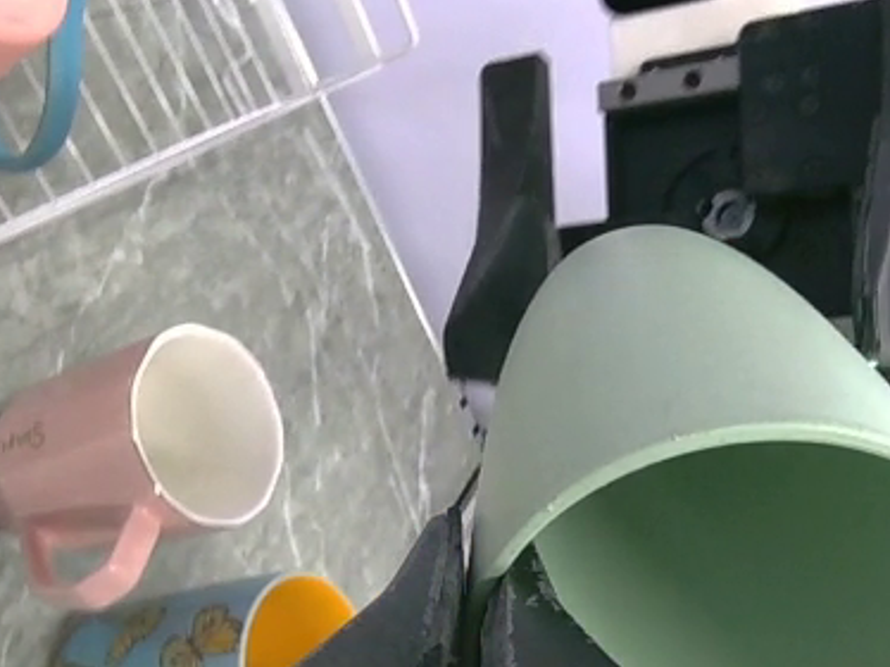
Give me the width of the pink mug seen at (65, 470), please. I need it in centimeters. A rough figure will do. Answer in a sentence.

The physical width of the pink mug seen at (65, 470) comes out to 8 centimeters.

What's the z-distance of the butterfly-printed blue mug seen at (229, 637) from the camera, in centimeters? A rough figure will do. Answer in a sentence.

The range from the camera to the butterfly-printed blue mug seen at (229, 637) is 36 centimeters.

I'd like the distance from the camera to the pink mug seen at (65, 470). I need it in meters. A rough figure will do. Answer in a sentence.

The distance between the lens and the pink mug seen at (65, 470) is 0.35 meters.

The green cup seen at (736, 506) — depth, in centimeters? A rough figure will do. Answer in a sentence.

The camera is separated from the green cup seen at (736, 506) by 19 centimeters.

